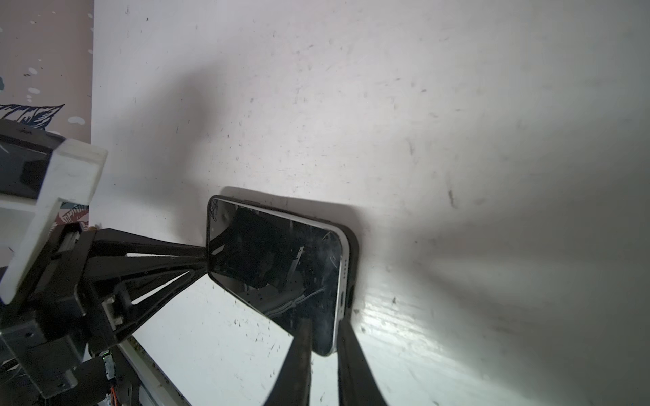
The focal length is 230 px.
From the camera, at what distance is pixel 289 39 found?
0.541 ft

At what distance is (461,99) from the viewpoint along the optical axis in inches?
4.11

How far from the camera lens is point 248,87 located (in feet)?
0.627

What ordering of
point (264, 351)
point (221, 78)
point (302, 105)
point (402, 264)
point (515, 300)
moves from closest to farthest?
point (515, 300) < point (402, 264) < point (302, 105) < point (264, 351) < point (221, 78)

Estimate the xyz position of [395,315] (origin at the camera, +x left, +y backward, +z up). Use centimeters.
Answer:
(-3.8, -12.3, -5.8)

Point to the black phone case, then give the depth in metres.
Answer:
(352, 252), 0.133 metres

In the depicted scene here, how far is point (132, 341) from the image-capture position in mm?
359

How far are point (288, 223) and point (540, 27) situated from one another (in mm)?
143

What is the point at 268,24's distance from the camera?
0.582 feet

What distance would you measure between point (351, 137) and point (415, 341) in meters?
0.109

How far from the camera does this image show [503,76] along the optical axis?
0.315 feet

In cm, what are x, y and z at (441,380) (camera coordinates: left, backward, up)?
(-5.7, -11.0, -8.2)

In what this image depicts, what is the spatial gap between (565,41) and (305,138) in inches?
4.97

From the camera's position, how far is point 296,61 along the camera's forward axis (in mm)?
161

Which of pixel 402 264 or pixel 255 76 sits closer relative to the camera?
pixel 402 264

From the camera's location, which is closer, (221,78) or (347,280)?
(347,280)

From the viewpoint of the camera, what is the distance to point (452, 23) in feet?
0.350

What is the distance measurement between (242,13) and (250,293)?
8.63 inches
